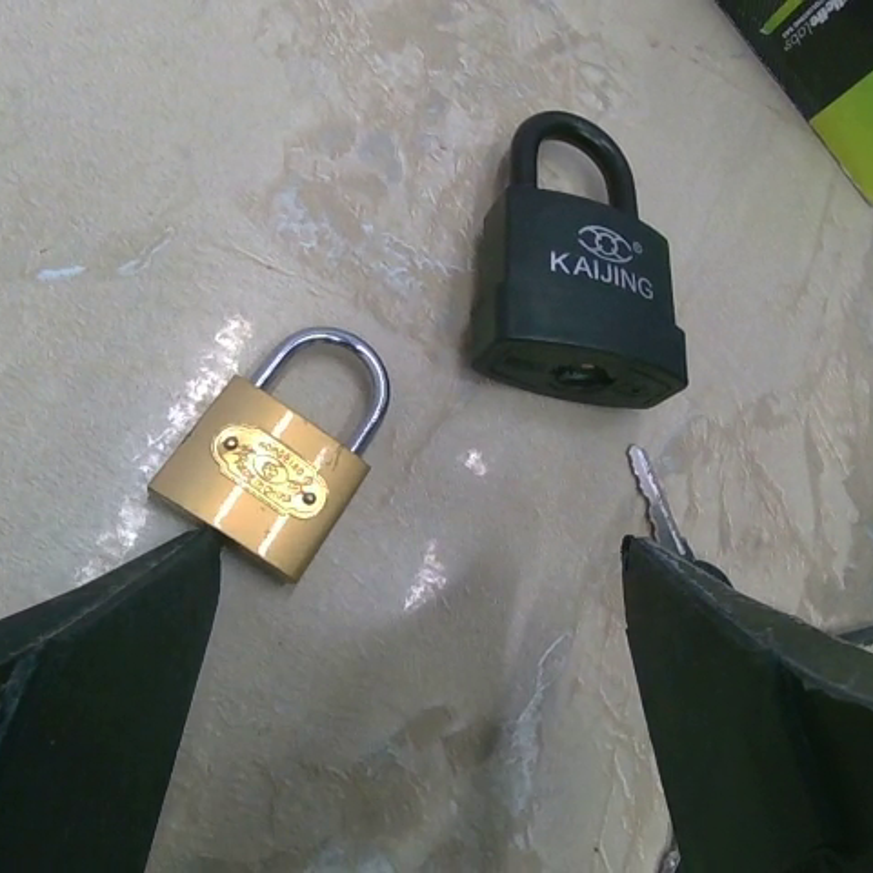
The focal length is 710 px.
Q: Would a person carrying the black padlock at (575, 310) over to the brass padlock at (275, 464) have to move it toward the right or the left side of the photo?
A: left
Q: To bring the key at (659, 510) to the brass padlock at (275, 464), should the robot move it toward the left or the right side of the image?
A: left
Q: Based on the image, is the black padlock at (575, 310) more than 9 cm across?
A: no
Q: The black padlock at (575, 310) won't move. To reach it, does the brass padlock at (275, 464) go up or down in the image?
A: up
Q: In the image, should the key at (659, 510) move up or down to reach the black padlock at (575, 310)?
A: up
